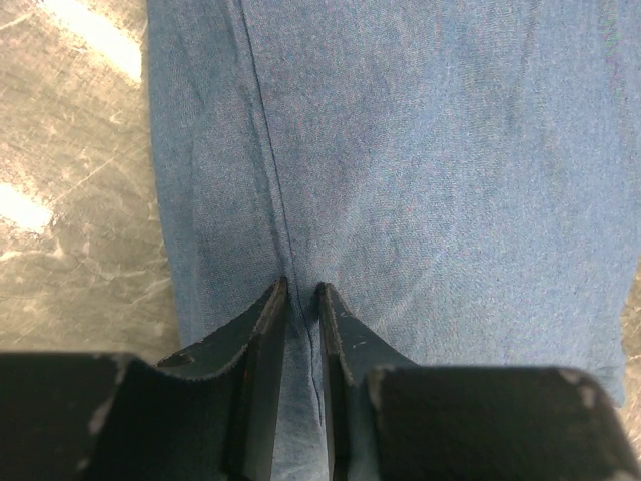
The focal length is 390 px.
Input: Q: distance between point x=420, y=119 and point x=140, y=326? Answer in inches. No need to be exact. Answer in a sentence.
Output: The direct distance between point x=420, y=119 and point x=140, y=326 works out to 7 inches.
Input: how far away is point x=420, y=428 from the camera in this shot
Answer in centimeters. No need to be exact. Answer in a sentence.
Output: Looking through the camera, point x=420, y=428 is about 3 centimeters away.
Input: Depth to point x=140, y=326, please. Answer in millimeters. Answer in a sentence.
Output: The camera sees point x=140, y=326 at a depth of 212 millimeters.
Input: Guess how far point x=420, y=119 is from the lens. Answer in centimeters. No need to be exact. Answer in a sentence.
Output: Measured from the camera, point x=420, y=119 is 16 centimeters away.
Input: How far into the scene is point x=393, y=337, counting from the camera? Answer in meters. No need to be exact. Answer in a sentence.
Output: Relative to the camera, point x=393, y=337 sits at a depth of 0.17 meters.
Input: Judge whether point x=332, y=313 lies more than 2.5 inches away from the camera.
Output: Yes
